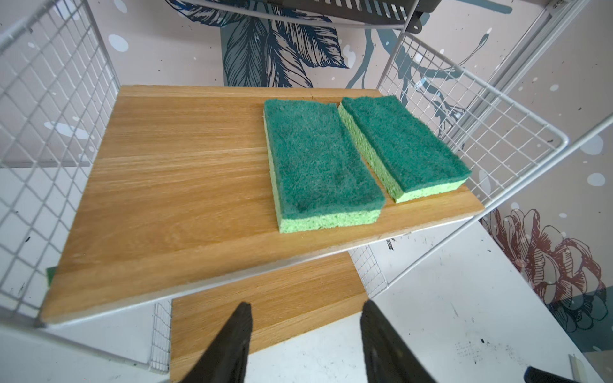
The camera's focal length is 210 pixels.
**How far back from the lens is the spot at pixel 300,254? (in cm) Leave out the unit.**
13.3

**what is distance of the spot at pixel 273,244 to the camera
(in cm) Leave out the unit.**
13.3

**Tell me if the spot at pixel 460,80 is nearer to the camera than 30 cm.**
no

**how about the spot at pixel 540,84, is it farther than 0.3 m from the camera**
yes

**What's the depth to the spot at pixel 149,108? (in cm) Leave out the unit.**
18.9

